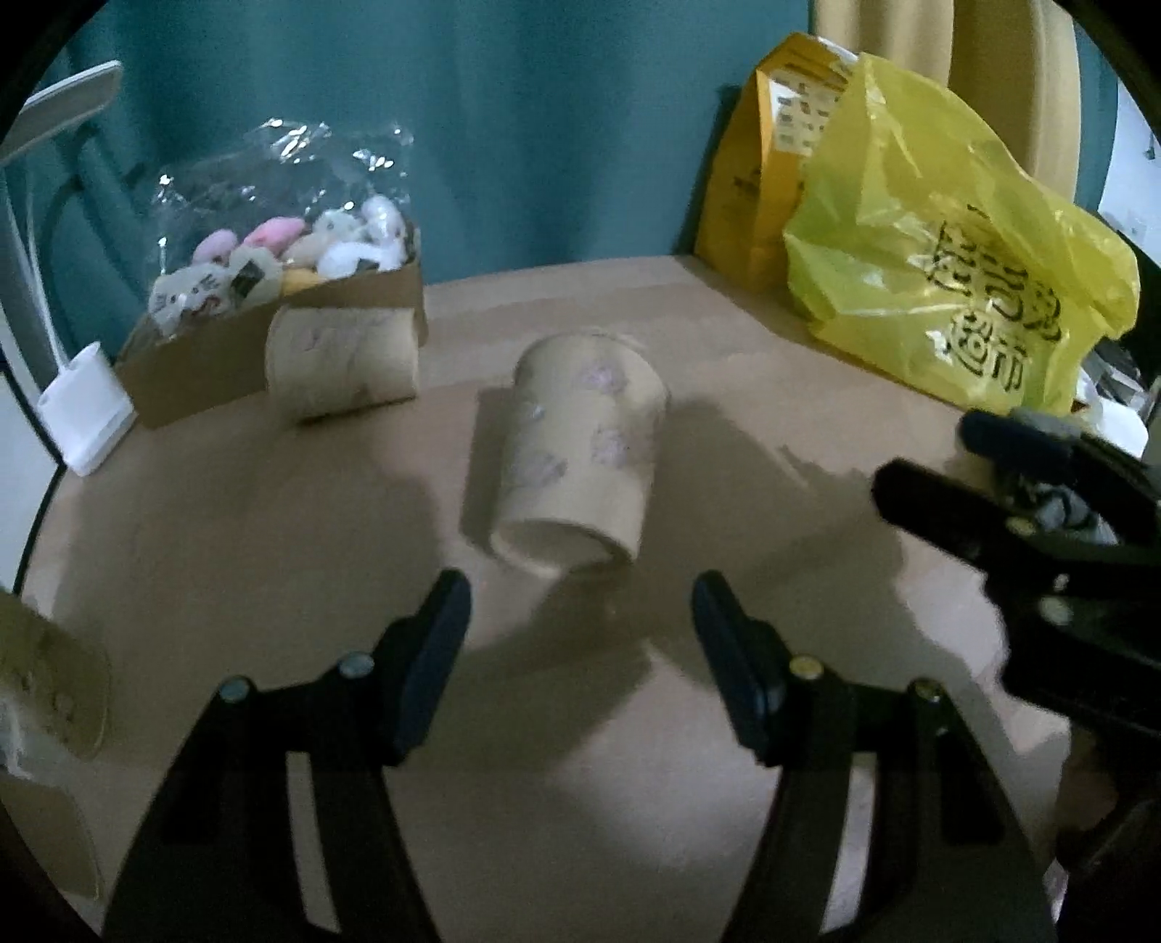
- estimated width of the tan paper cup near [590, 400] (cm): 5.4
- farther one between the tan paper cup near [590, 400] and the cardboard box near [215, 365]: cardboard box
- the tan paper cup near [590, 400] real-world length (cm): 9.6
